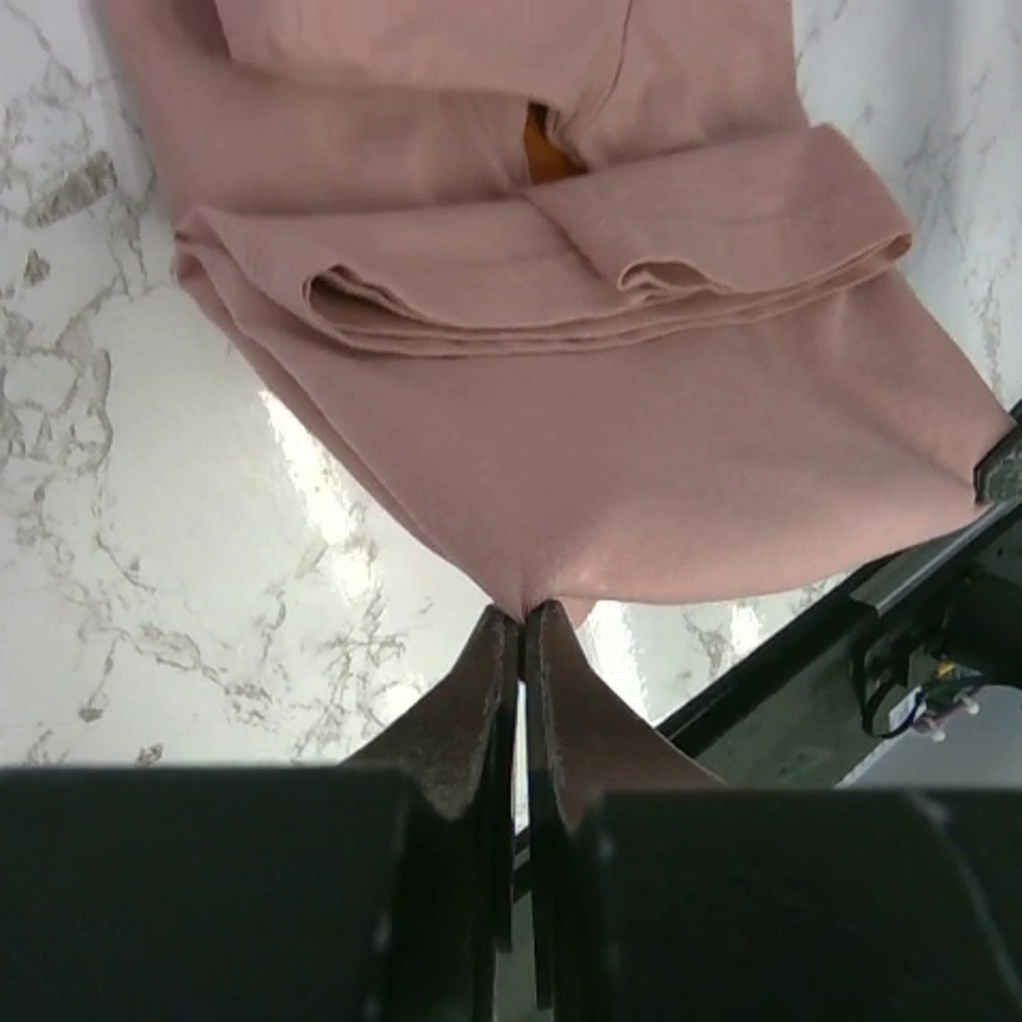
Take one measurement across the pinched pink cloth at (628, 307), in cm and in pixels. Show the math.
Actual size ≈ 22.5 cm
Endpoints: (203, 307), (922, 307)
Apparent size = 922 - 203 = 719 px
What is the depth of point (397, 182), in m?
0.24
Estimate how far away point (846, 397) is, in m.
0.26
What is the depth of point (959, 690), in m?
0.60
